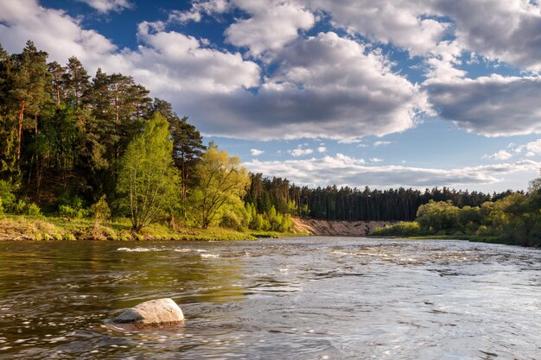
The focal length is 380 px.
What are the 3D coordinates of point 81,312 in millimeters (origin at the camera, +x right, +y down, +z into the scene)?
(-5014, 3511, 10102)

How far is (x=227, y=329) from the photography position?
28.6ft

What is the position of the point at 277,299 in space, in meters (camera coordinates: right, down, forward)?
(0.24, 3.97, 12.66)

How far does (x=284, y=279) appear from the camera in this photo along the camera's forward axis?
58.3 feet

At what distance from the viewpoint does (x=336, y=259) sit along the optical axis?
2967cm

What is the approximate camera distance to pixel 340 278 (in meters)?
18.2

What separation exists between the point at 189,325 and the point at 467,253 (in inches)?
1443

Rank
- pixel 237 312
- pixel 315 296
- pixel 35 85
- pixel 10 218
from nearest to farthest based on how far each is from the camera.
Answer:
1. pixel 237 312
2. pixel 315 296
3. pixel 10 218
4. pixel 35 85

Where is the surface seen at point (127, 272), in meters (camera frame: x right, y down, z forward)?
(-6.95, 4.49, 18.48)

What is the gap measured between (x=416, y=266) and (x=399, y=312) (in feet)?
49.7

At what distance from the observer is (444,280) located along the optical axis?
1816cm

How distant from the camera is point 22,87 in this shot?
5275 centimetres

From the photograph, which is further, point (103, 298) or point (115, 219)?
point (115, 219)

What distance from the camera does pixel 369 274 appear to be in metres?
19.7

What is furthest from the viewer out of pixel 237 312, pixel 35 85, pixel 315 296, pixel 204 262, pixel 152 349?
pixel 35 85

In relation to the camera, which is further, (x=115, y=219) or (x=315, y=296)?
(x=115, y=219)

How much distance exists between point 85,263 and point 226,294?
40.3 ft

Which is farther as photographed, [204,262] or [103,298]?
[204,262]

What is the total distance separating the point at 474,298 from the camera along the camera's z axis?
13.4m

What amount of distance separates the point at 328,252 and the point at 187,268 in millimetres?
20408

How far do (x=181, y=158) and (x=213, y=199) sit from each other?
41.6ft

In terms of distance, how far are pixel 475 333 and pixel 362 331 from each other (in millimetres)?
2580

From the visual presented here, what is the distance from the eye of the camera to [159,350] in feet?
23.1
